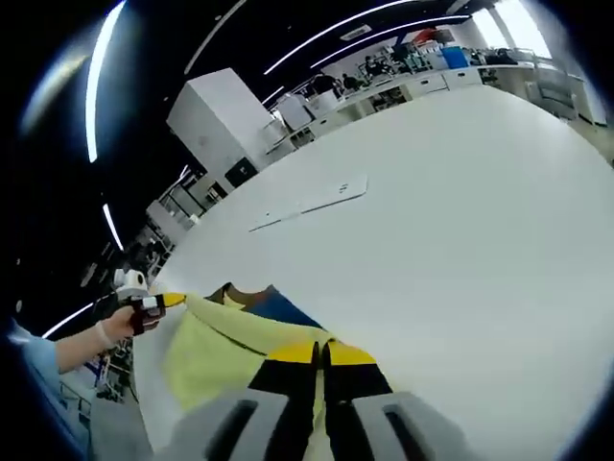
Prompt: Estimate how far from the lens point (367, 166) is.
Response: 325 mm

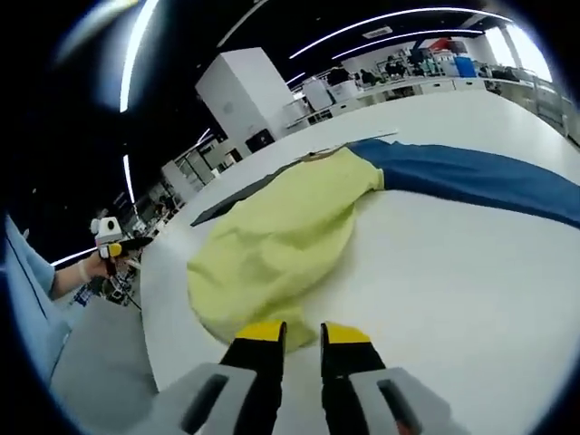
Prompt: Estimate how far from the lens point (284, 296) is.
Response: 144 mm

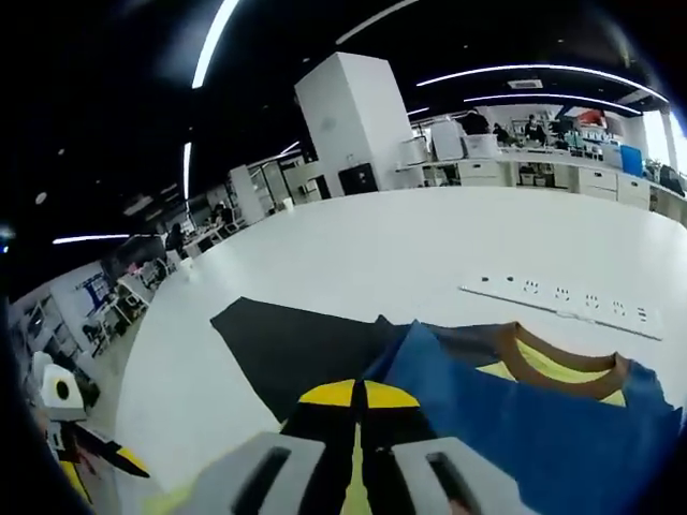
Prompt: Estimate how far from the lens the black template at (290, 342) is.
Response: 254 mm

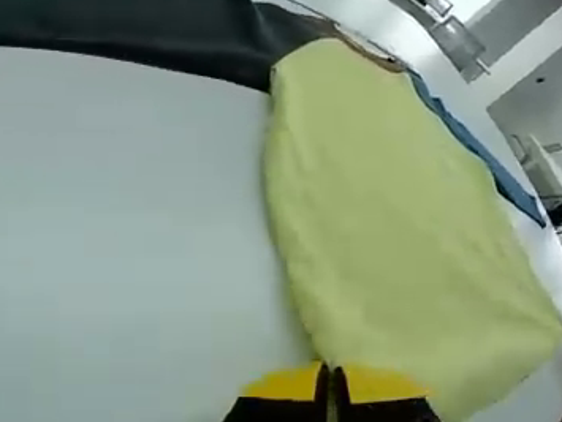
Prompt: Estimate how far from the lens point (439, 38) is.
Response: 2412 mm

